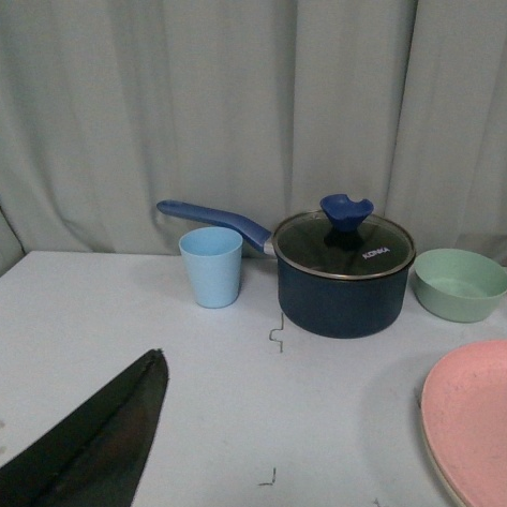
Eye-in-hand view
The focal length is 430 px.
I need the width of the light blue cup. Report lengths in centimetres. Edge to edge, the light blue cup spans 6 centimetres.
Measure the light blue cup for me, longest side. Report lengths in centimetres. In the real world, the longest dimension of the light blue cup is about 10 centimetres.
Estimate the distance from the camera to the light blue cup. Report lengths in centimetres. The distance between the lens and the light blue cup is 49 centimetres.
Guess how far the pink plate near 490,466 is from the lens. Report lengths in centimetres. Relative to the camera, the pink plate near 490,466 sits at a depth of 35 centimetres.
